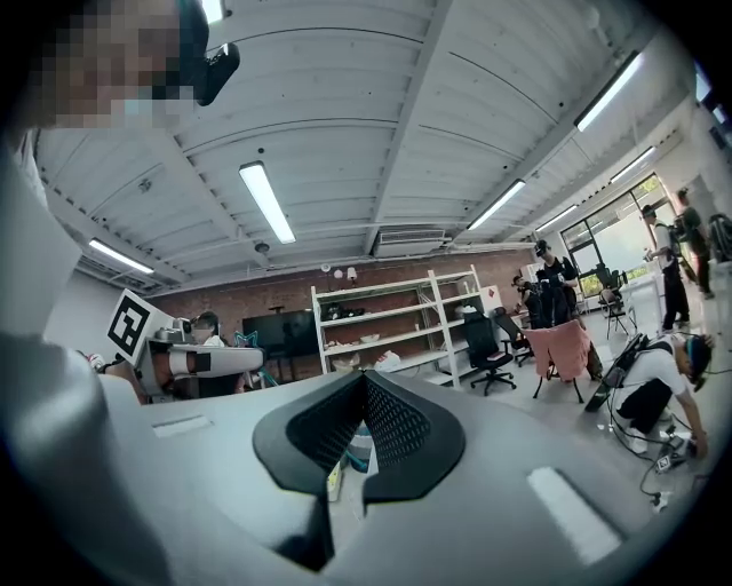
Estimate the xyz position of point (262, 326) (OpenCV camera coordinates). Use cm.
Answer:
(-161.8, 58.6, 242.6)

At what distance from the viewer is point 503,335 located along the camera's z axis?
2786 mm

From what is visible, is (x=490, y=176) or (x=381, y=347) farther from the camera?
(x=381, y=347)

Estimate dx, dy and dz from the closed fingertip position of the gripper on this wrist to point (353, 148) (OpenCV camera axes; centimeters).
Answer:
(-11.2, -140.2, 127.6)

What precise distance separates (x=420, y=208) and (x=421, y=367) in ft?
9.105

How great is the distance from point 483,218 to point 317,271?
3.031 m

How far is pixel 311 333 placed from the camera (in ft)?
8.228

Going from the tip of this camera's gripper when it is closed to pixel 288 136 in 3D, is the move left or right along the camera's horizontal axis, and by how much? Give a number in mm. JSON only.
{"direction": "left", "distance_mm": 656}

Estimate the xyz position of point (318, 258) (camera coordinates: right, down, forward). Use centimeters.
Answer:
(-94.9, -61.7, 332.7)

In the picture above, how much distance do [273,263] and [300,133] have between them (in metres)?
2.591

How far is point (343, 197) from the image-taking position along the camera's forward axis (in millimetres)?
2036

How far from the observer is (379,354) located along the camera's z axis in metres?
2.933

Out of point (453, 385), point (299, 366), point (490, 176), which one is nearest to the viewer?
point (490, 176)

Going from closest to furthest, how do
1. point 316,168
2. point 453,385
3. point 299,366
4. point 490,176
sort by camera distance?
point 316,168 < point 490,176 < point 453,385 < point 299,366

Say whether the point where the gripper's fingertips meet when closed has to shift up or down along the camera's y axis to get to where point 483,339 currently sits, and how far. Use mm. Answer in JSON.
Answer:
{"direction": "down", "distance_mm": 719}

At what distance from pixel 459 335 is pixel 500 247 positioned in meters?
2.712

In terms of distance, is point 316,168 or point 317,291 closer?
point 316,168

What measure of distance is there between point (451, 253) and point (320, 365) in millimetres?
3515

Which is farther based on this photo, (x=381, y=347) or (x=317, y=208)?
(x=381, y=347)

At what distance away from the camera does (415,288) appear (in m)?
3.378

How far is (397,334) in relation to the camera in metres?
3.098

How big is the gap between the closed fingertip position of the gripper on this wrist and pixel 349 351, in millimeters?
2776

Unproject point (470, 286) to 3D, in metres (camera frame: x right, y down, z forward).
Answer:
(2.151, -0.051, 3.253)

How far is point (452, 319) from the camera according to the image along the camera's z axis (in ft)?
10.581

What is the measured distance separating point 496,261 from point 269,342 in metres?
5.480

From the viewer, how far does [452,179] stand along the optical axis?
6.408 ft

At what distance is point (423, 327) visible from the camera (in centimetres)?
319.1
